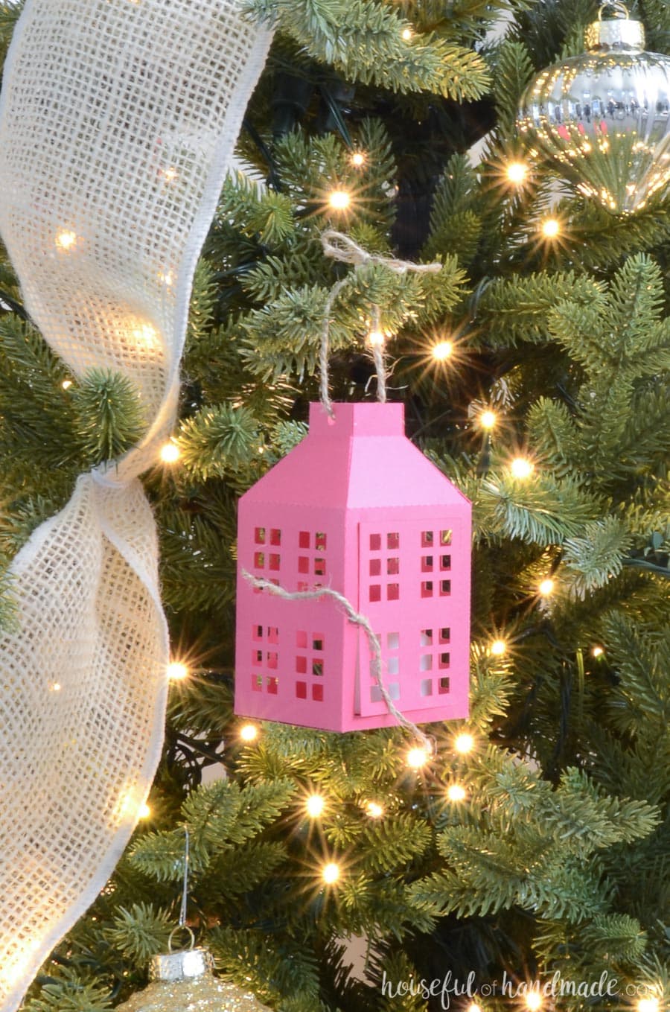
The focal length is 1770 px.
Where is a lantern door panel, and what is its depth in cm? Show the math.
Pixel: (415, 612)
Opposite edges: (409, 712), (419, 519)
Apparent size = √((419 − 409)² + (712 − 519)²) = 193 px
Real size ≈ 6.6 cm
Distance from the camera = focal length × real size ÷ apparent size = 1770 × 6.6 ÷ 193 = 60.5 cm
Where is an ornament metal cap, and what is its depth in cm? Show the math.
Pixel: (182, 963)
Opposite edges: (149, 969), (213, 958)
Apparent size = √((213 − 149)² + (969 − 958)²) = 65 px
Real size ≈ 2.3 cm
Distance from the camera = focal length × real size ÷ apparent size = 1770 × 2.3 ÷ 65 = 62.6 cm
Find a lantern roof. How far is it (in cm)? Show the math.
Pixel: (356, 464)
Opposite edges: (257, 482), (437, 468)
Apparent size = √((437 − 257)² + (482 − 468)²) = 181 px
Real size ≈ 6.1 cm
Distance from the camera = focal length × real size ÷ apparent size = 1770 × 6.1 ÷ 181 = 59.7 cm
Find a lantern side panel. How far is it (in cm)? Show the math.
Pixel: (289, 628)
Opposite edges: (286, 504), (295, 723)
Apparent size = √((295 − 286)² + (723 − 504)²) = 219 px
Real size ≈ 7.4 cm
Distance from the camera = focal length × real size ÷ apparent size = 1770 × 7.4 ÷ 219 = 59.8 cm
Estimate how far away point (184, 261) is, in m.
0.627
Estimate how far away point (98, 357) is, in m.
0.641
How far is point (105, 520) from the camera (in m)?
0.648
